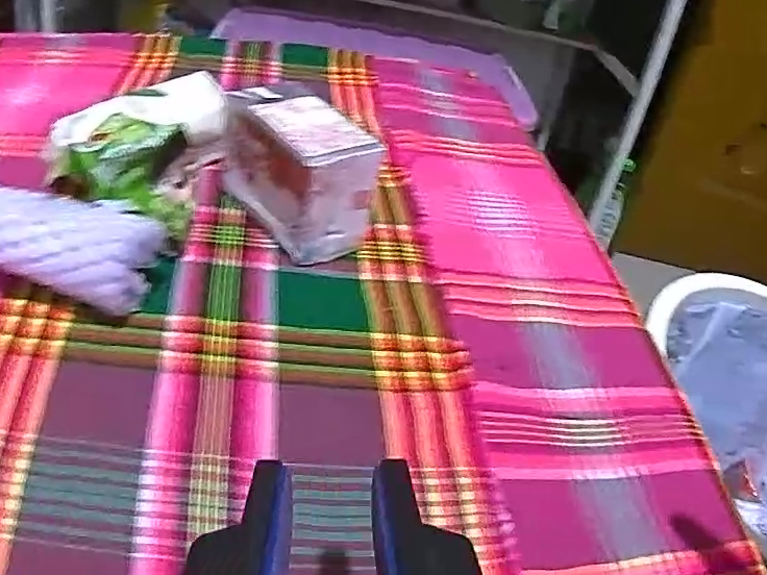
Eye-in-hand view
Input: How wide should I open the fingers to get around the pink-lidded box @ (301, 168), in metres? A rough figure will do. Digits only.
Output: 0.06
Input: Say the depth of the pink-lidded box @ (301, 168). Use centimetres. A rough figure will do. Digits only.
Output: 24
